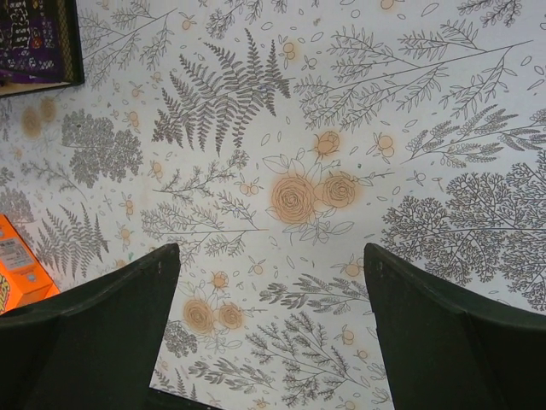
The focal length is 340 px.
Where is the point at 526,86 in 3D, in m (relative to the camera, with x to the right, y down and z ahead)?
(0.162, -0.078, 0.212)

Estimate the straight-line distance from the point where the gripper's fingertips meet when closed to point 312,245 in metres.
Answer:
0.147

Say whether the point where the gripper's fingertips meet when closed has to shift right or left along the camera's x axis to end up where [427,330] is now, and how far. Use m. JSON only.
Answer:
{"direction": "right", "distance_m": 0.042}

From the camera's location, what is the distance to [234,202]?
0.317 metres

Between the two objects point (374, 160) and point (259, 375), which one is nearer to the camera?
point (374, 160)

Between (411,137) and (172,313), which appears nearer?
(411,137)

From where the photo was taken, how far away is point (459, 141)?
0.761ft

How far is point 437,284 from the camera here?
0.314 feet

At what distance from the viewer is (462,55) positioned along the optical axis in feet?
0.730

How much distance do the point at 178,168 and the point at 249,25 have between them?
0.148 metres

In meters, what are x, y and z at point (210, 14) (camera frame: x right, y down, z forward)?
(-0.056, -0.171, 0.294)

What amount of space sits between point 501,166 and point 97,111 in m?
0.388

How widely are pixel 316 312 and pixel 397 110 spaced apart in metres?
0.182

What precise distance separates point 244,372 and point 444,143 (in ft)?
0.943

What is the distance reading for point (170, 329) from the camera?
382mm

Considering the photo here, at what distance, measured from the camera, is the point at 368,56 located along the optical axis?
0.247 m

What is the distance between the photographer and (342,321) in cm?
29.2

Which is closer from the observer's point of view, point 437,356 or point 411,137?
point 437,356

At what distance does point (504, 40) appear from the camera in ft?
0.695

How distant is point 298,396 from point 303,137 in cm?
24.6

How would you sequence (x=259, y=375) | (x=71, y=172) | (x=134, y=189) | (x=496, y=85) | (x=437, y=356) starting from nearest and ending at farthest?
(x=437, y=356)
(x=496, y=85)
(x=259, y=375)
(x=134, y=189)
(x=71, y=172)

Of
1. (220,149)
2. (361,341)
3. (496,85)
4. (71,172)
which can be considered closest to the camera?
(496,85)

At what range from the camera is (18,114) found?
0.431 meters

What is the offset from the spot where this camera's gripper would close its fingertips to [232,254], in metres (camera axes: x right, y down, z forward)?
(-0.039, 0.025, 0.179)

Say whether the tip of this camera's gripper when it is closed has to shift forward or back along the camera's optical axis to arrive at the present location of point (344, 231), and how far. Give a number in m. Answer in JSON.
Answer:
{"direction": "forward", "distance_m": 0.129}

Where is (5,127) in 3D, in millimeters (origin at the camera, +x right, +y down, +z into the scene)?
(-361, -109, 447)

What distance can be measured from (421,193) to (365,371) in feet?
0.531
